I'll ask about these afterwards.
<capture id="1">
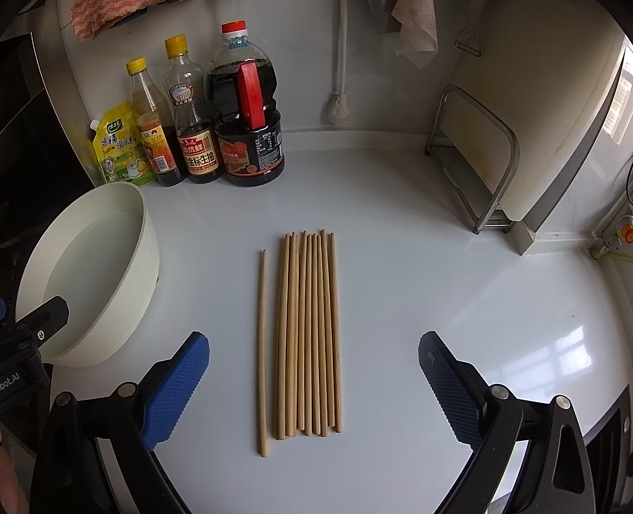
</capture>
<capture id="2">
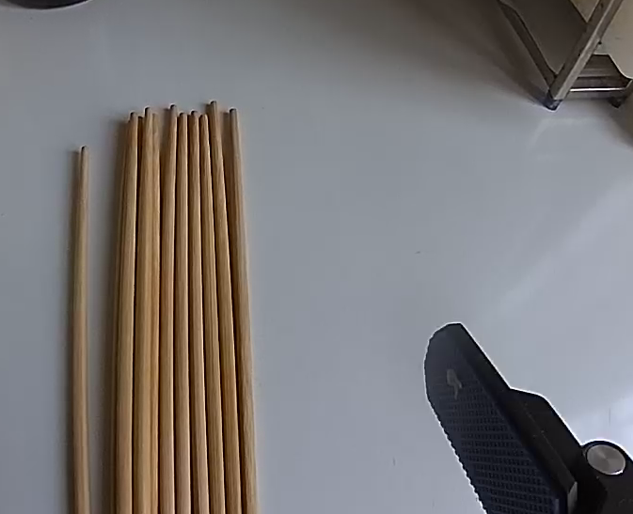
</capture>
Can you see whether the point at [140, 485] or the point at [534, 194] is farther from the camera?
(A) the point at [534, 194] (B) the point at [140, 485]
A
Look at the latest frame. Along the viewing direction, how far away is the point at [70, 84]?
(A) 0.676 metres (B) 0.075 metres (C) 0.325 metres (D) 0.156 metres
C
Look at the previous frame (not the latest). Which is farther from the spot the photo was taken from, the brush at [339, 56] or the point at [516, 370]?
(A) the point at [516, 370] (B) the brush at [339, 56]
B
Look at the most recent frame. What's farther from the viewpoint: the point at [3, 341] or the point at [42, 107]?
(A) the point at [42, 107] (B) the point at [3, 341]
A
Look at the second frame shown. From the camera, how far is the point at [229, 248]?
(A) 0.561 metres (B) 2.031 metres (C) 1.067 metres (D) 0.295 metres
D
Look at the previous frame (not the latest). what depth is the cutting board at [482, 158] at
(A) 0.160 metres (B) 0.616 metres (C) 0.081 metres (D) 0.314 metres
D
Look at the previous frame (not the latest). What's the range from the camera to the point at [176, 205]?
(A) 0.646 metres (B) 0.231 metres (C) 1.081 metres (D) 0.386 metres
D
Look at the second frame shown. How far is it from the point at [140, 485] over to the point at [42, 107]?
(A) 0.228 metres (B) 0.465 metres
A
